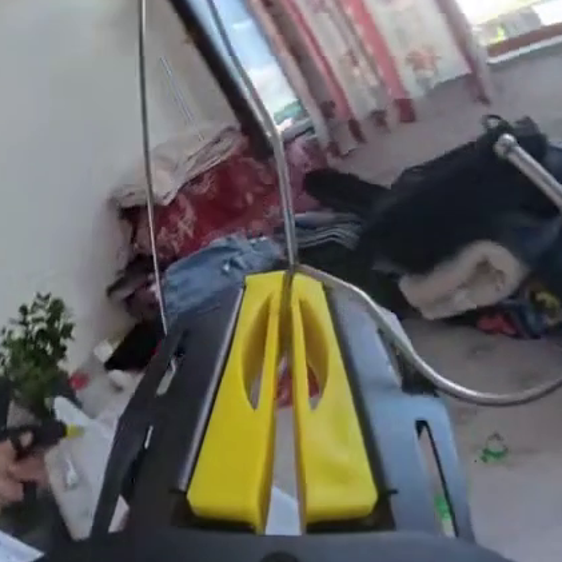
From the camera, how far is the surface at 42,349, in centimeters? 129.8 cm.
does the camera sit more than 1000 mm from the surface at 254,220 Yes.
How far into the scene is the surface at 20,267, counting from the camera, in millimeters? 1650 mm.
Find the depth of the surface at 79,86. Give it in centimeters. 189.2 cm.
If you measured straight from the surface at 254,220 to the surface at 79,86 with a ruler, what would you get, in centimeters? 137.6 cm.
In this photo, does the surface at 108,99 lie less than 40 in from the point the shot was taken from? No.
